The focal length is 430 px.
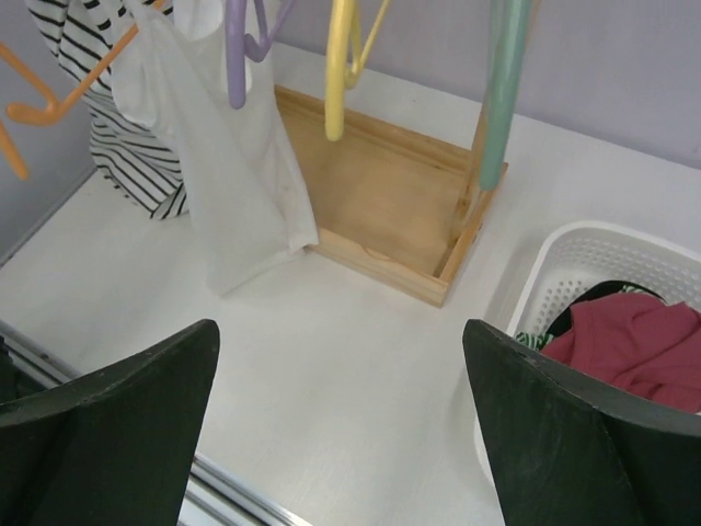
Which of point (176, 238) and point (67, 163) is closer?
point (176, 238)

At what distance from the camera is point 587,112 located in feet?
2.259

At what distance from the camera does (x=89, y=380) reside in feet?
0.290

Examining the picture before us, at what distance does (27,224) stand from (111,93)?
0.402 m

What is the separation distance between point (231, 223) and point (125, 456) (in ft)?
1.450

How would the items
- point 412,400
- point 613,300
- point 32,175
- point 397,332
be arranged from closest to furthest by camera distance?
point 613,300 → point 412,400 → point 397,332 → point 32,175

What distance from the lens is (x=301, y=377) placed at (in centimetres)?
55.7

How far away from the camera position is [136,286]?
638 mm

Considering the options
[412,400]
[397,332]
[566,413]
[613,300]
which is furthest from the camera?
[397,332]

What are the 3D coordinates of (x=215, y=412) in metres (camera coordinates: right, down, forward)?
(-0.172, 0.186, 0.544)

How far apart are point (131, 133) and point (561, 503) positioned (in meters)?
0.604

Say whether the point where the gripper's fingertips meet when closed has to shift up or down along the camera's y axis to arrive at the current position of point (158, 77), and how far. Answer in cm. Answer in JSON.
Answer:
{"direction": "up", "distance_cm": 16.7}

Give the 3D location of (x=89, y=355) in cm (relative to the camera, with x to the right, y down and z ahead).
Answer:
(-36.4, 12.4, 59.2)

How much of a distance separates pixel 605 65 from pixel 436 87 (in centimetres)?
27.5

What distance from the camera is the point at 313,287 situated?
0.616m

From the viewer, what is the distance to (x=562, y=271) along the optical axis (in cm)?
59.0

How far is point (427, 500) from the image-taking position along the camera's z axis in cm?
48.2

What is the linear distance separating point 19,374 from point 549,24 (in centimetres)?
89.3

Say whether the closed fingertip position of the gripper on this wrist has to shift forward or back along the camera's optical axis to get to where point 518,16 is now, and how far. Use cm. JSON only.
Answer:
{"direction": "forward", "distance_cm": 3.5}

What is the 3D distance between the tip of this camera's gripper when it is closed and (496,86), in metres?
0.131

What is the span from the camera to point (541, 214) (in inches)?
25.51

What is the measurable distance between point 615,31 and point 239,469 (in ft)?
2.470

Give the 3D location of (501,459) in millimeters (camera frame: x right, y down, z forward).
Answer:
(40, 51, 112)

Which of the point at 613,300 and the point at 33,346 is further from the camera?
the point at 33,346

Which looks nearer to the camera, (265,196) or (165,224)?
(265,196)

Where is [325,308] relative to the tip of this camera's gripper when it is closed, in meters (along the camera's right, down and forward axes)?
(-0.030, 0.038, 0.451)

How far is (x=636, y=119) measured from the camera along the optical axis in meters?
0.659
